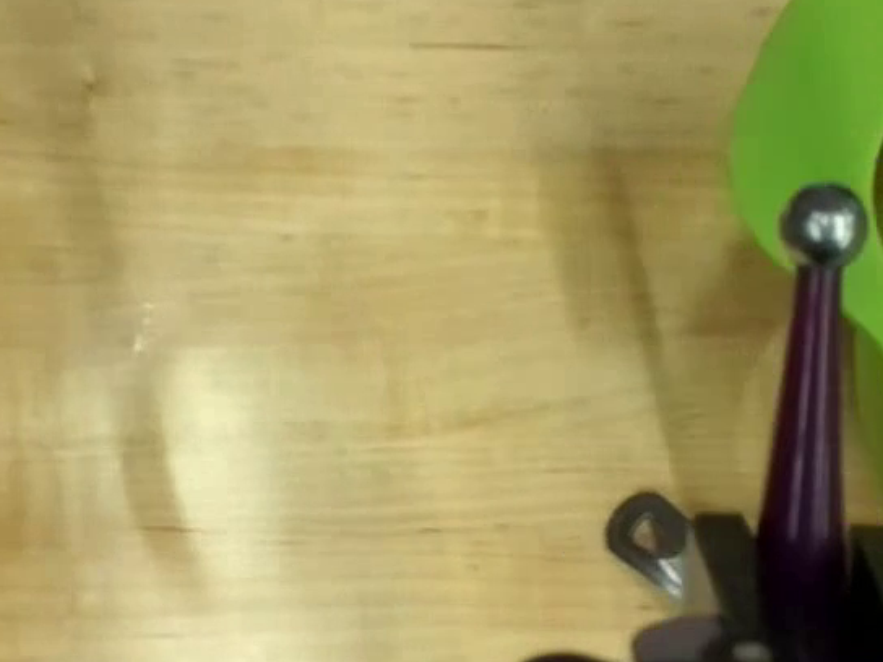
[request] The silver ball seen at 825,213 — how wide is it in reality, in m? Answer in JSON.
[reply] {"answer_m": 0.011}
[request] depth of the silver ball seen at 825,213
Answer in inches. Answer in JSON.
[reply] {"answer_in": 6.3}
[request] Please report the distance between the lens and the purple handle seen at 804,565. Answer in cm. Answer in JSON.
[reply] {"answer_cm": 16.0}
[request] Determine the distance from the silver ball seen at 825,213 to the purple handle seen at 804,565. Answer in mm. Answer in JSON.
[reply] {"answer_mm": 47}
